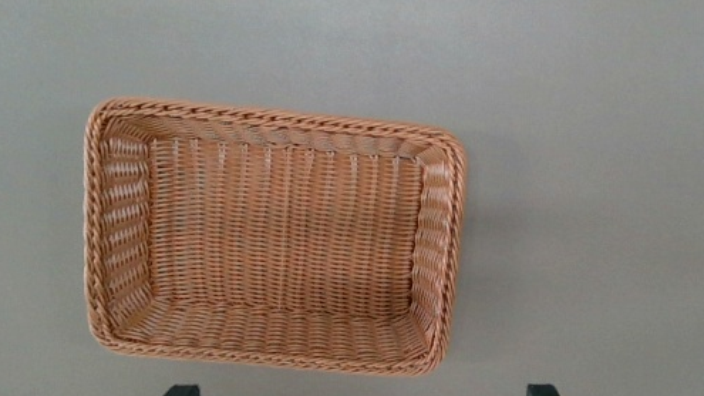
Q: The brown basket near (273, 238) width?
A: 23.8 cm.
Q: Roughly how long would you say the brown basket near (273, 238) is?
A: 34.0 cm.
